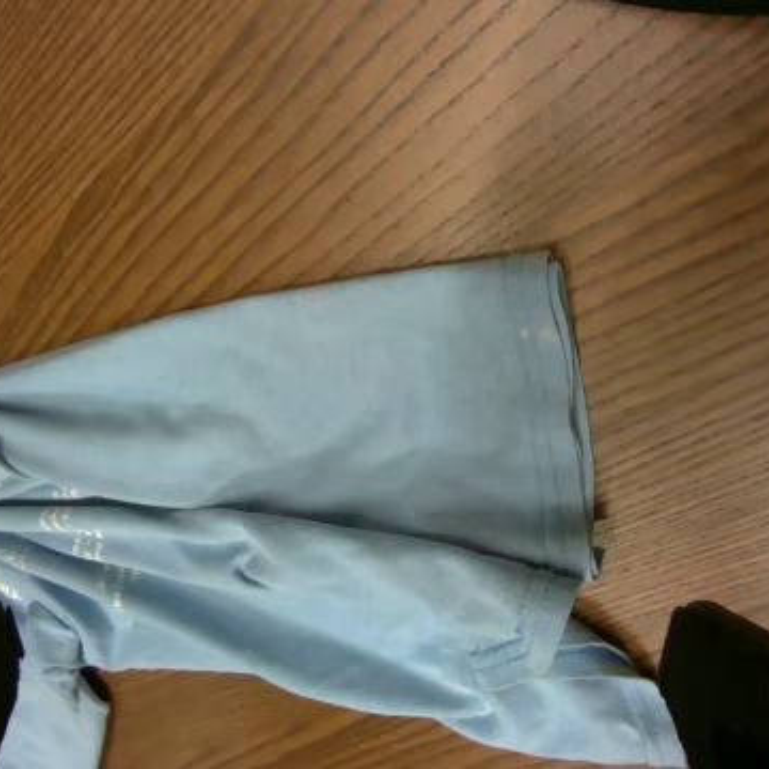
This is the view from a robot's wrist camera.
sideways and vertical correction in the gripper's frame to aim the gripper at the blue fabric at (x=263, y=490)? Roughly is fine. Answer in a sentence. It's 4 cm to the left and 11 cm down.
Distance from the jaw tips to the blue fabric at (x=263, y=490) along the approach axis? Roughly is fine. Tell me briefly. 20 cm in the pointing direction.
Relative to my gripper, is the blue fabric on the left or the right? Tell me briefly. Left.
